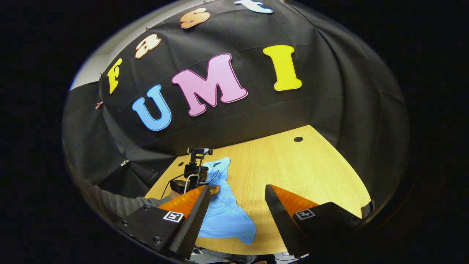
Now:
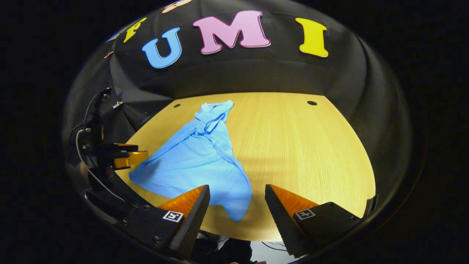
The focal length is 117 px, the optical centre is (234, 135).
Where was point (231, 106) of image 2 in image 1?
[229, 162]
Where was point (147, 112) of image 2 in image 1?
[154, 169]
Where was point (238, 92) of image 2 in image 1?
[232, 144]
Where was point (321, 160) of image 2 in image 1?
[308, 195]
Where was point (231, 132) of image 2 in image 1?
[233, 187]
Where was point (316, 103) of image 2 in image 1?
[301, 138]
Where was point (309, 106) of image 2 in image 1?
[295, 144]
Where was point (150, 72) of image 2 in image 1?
[147, 133]
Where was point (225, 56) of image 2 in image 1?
[211, 114]
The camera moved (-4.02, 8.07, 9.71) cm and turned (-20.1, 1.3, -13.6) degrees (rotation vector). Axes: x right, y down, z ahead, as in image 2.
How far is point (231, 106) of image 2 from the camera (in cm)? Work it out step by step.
Same point in image 1: (229, 162)
Lens distortion: too large to triangulate
Estimated depth ≈ 52.1 cm
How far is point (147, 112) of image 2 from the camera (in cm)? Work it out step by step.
Same point in image 1: (154, 169)
Lens distortion: too large to triangulate
Estimated depth ≈ 82.1 cm
